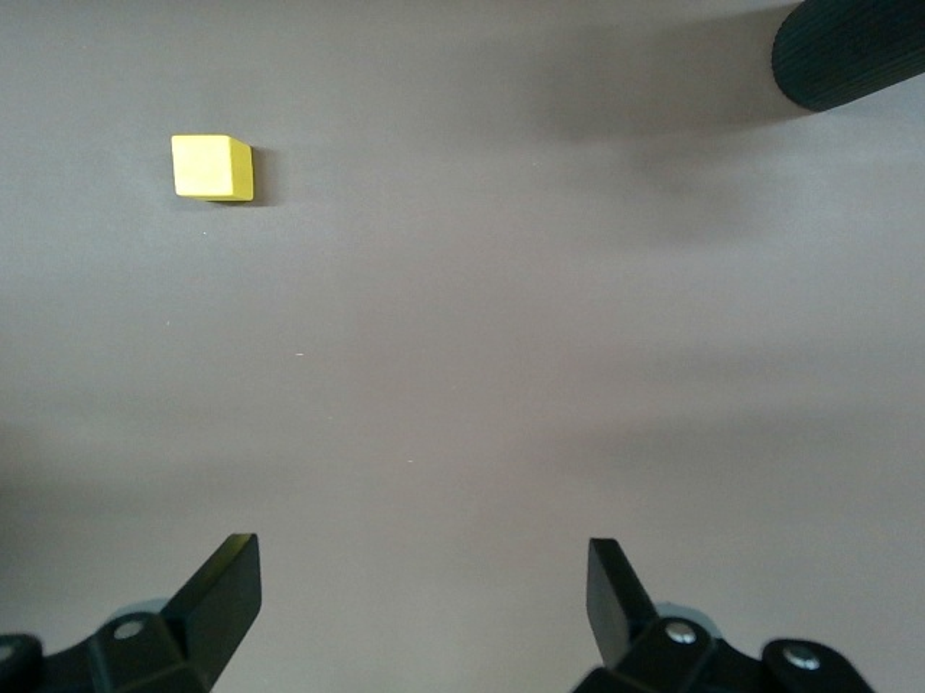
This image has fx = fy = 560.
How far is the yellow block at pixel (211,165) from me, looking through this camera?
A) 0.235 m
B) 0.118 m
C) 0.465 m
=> C
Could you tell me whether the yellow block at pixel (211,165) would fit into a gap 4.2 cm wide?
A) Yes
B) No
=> B
